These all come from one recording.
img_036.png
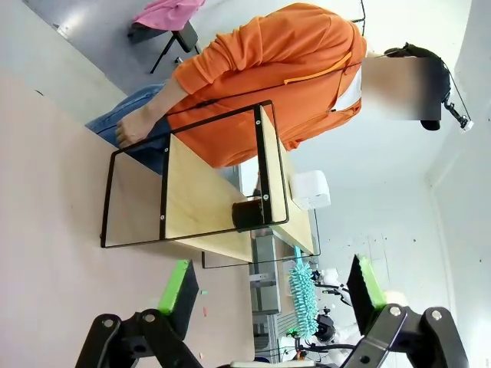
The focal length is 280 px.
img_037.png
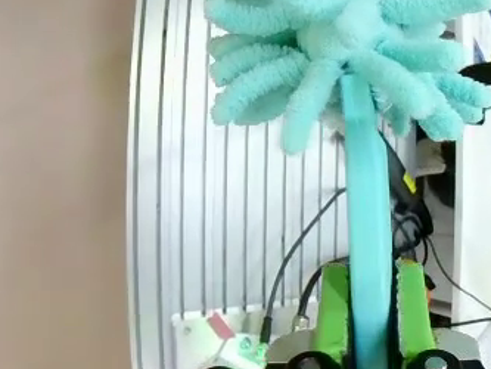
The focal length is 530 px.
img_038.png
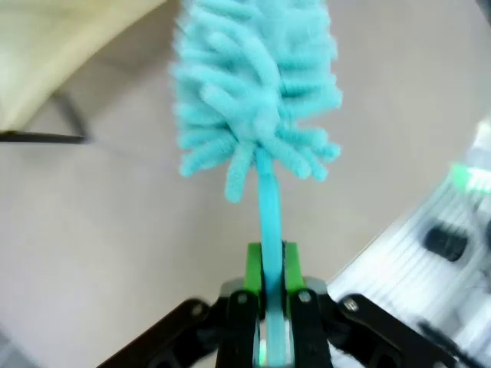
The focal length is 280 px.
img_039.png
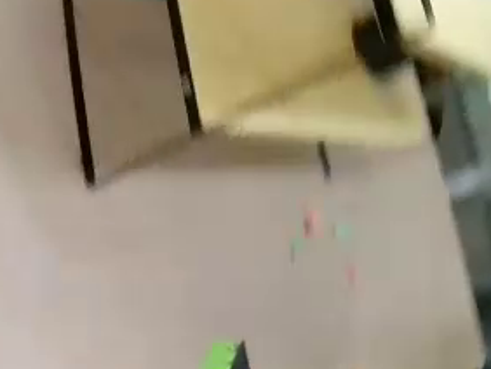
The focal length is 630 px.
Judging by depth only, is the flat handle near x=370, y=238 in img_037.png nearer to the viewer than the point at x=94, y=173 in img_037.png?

Yes.

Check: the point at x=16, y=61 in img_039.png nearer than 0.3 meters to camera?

No.

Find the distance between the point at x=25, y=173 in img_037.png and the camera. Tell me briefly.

Around 0.46 meters.

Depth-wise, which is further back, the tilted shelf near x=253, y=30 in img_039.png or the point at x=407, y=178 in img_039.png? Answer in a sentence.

The point at x=407, y=178 in img_039.png is more distant.

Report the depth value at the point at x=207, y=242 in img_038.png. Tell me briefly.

Roughly 0.36 meters.

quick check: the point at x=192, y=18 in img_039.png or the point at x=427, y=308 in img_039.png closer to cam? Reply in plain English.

The point at x=192, y=18 in img_039.png, by the look of it.

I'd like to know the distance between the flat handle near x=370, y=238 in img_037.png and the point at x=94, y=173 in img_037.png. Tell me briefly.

Just about 0.40 meters.

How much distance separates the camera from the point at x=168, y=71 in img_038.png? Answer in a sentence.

I'd estimate 0.32 meters.

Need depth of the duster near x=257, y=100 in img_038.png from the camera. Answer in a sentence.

The depth is 0.11 meters.

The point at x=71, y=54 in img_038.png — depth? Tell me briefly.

About 0.17 meters.

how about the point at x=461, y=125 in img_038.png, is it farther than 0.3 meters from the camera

Yes.

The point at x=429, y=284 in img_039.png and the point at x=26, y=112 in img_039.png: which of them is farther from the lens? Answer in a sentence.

It would be the point at x=429, y=284 in img_039.png.

